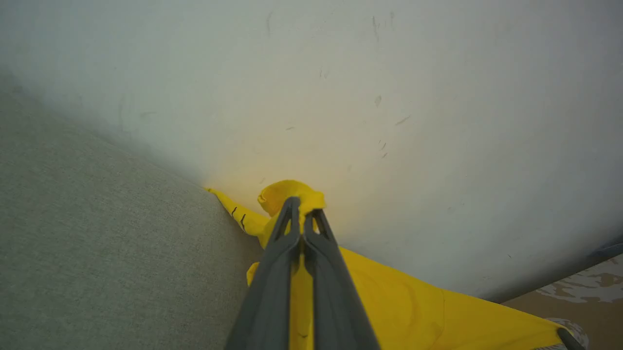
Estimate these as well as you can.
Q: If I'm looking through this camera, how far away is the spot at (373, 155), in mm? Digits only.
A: 471
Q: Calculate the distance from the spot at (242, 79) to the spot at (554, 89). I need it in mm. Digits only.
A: 551
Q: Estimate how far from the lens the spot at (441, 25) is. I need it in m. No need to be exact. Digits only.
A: 0.34
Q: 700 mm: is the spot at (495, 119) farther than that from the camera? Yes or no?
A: no
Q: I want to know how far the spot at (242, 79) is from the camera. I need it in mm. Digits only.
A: 373
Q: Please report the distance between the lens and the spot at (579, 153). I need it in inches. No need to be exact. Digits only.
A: 20
